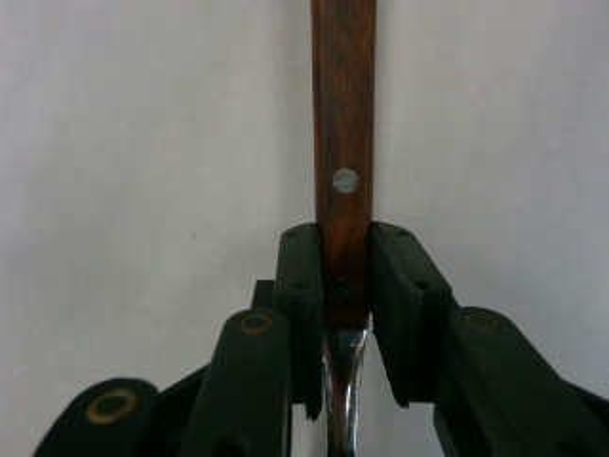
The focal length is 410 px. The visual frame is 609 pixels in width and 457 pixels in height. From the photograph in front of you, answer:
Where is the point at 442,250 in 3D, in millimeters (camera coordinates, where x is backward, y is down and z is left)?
(-116, 6, -39)

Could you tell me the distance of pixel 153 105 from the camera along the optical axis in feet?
0.386

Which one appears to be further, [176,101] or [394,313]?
[176,101]

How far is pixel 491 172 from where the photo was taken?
0.381 feet

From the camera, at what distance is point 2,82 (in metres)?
0.118

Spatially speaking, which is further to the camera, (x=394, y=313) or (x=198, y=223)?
(x=198, y=223)

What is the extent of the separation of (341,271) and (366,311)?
0.036 ft

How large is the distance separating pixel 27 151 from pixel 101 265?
3.9 cm

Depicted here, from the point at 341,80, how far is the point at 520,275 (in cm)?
7.7

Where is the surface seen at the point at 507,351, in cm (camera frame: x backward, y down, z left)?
(-6.0, 1.8, -3.0)

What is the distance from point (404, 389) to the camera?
0.072 m

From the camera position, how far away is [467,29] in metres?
0.117

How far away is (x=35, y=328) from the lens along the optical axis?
0.117 m

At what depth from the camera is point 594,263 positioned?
0.116 meters

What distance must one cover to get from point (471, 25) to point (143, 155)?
10.0 cm

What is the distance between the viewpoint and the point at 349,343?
91 mm
